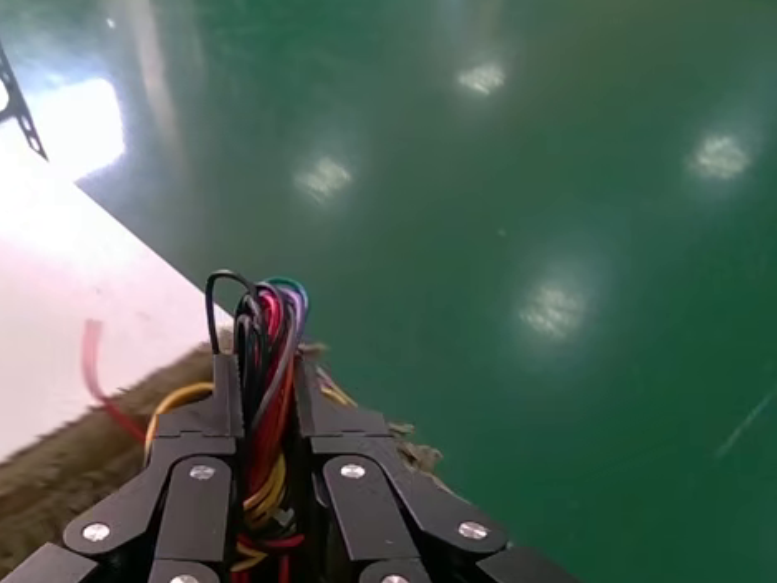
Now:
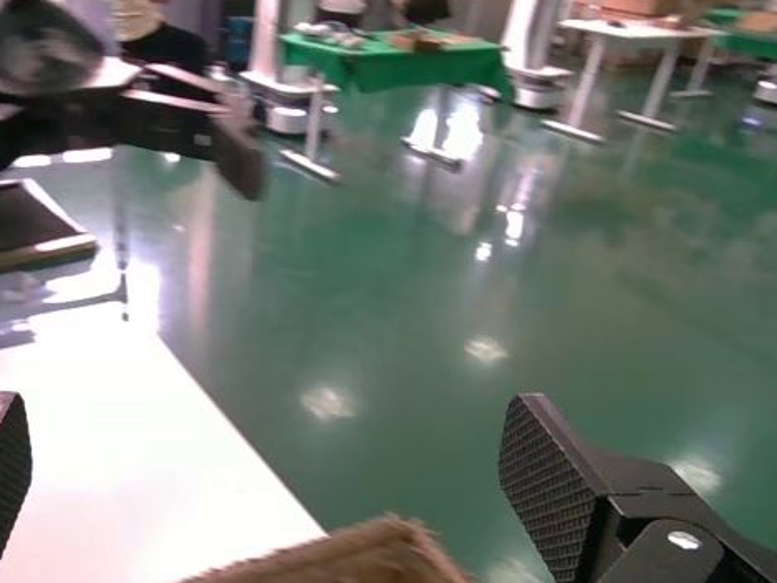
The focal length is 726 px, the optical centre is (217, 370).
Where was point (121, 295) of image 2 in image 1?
[18, 107]
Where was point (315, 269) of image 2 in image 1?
[258, 20]
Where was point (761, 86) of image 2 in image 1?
out of view
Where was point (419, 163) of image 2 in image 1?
out of view
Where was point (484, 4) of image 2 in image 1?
out of view
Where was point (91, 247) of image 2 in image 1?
out of view
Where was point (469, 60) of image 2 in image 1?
out of view
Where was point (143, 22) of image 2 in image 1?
out of view
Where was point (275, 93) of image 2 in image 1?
out of view
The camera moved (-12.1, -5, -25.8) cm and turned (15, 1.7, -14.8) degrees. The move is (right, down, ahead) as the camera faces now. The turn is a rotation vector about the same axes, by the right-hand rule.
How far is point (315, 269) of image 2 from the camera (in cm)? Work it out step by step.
Match in image 1: (258, 20)
Lens distortion: small
Without the rotation = (258, 20) rotated by (-15, -1.7, 14.8) degrees = (292, 248)
Parallax in x = 292 − 315 = -23 px
Pixels from centre = 292 − 217 = 75 px
Depth = (focal length × move right − pixels from centre × move ahead) / parallax = (726 × (-12.1) − 75 × (-25.8)) / (-23) = (-8784.6 − (-1935)) / (-23) = -6849.6 / (-23) = 297.8 cm
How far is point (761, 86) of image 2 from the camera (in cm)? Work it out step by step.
Match in image 1: out of view, so can't triangulate
Depth ≈ 574.6 cm
